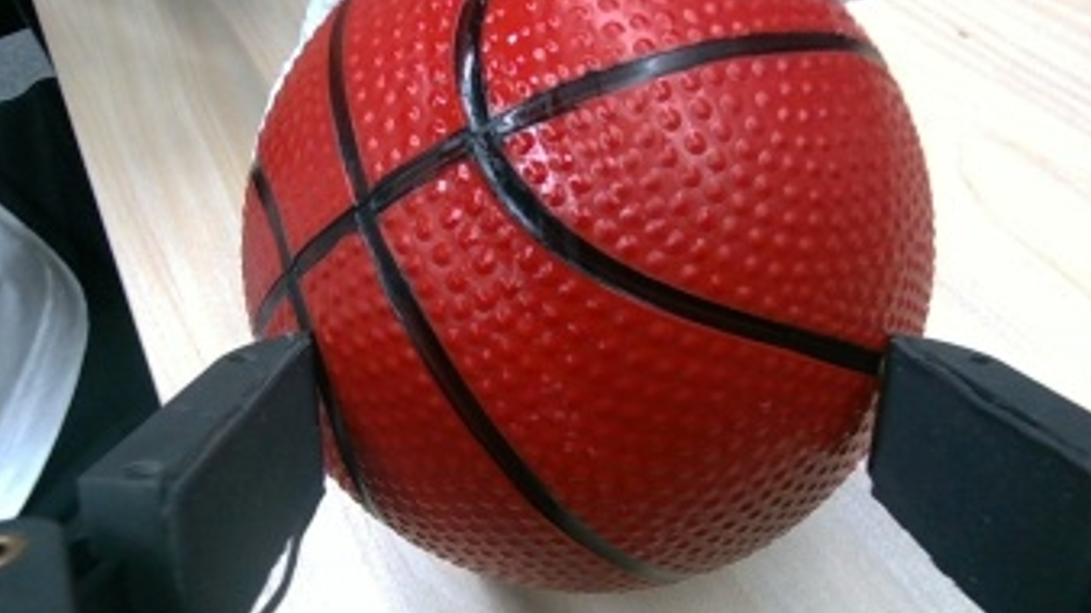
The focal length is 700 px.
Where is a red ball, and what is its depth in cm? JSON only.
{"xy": [585, 217], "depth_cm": 7.5}
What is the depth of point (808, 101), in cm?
8.1
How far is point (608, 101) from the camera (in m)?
0.08
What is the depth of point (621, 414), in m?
0.08
